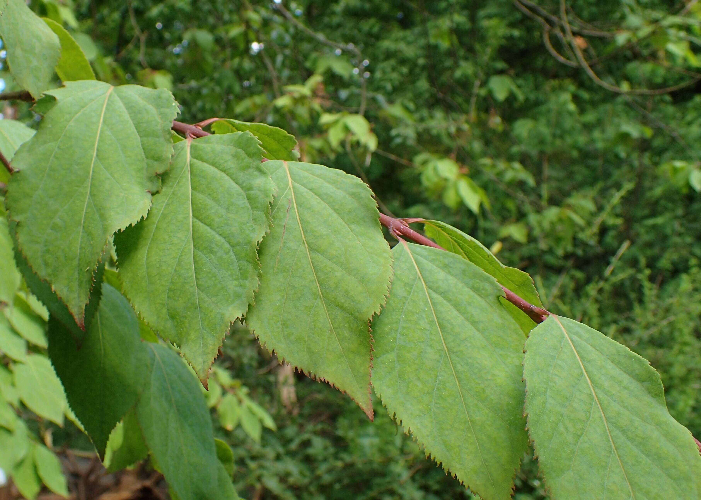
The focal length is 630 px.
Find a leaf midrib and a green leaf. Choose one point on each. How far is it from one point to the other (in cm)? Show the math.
Leaf midrib: pixel (450, 361), depth ≈ 17.8 cm
Green leaf: pixel (322, 274), depth ≈ 17.7 cm
Offset across the image ≈ 4.4 cm
Depth offset = 17.8 − 17.7 = 0.1 cm
Total distance = √(offset across the image² + depth offset²) = √(4.4² + 0.1²) = 4.4 cm
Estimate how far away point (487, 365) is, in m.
0.179
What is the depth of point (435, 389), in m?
0.175
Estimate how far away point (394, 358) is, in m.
0.179
